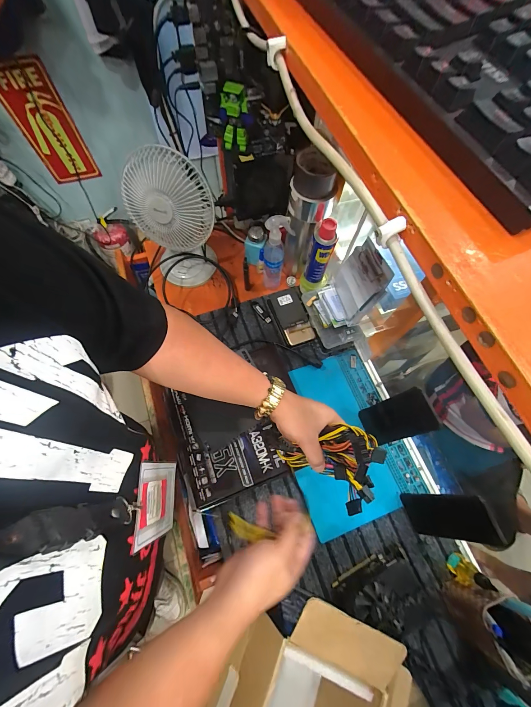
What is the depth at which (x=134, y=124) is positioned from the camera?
1.02 metres

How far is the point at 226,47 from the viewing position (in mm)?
461

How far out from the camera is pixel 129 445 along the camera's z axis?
32.4cm

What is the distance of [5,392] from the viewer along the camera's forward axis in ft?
0.60

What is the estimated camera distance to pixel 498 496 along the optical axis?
0.78 metres

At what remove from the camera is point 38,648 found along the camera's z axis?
7.34 inches

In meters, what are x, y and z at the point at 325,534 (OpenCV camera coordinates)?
(0.121, 0.363, 0.550)

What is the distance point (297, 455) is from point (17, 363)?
37.8 centimetres

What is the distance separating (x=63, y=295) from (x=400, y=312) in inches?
28.16

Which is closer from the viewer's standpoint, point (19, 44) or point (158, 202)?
point (158, 202)

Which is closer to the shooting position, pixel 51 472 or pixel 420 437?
pixel 51 472

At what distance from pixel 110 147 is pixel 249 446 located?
4.152 ft

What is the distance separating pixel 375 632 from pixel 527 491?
139.9 cm

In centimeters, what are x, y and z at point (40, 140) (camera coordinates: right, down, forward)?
(-80.1, -76.0, 97.5)

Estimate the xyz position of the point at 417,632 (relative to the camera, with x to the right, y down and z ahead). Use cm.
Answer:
(27.0, 49.7, 48.7)

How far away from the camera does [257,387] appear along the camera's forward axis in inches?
15.86

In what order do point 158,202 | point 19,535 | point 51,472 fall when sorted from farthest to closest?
point 158,202 > point 51,472 > point 19,535

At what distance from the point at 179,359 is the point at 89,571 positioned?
0.747 feet

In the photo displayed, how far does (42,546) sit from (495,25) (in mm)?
484

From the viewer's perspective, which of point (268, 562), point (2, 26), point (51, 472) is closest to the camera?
point (51, 472)

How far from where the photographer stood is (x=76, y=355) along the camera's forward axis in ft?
0.86

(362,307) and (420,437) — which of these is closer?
(362,307)

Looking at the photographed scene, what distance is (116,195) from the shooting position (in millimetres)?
1213
